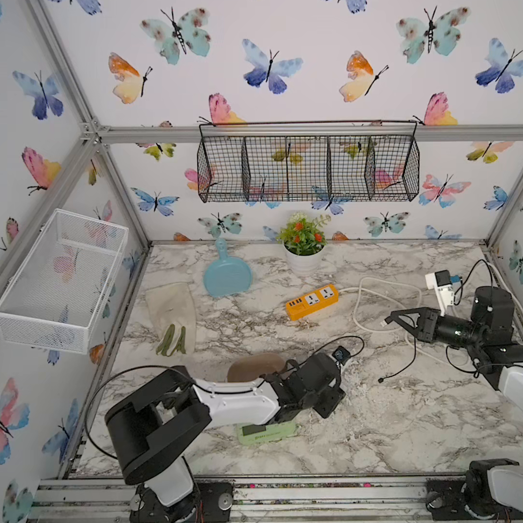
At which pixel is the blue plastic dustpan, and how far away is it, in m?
(225, 276), 1.131 m
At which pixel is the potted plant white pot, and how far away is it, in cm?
(302, 265), 110.3 cm
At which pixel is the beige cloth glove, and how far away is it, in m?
(169, 304), 1.064 m
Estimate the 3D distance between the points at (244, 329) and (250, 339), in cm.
3.6
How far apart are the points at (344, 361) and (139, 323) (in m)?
0.606
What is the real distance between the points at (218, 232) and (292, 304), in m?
0.400
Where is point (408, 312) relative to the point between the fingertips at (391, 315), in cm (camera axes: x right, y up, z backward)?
2.9, 0.8, 2.6
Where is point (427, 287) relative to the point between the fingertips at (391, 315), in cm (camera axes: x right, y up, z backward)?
6.2, 6.0, 4.2
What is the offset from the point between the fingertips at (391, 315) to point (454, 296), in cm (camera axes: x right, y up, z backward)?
11.1, 4.2, 5.4
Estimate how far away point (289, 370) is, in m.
0.715
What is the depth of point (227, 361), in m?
0.963
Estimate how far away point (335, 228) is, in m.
1.229
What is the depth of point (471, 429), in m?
0.850
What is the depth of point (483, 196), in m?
1.137
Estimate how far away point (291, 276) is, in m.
1.141
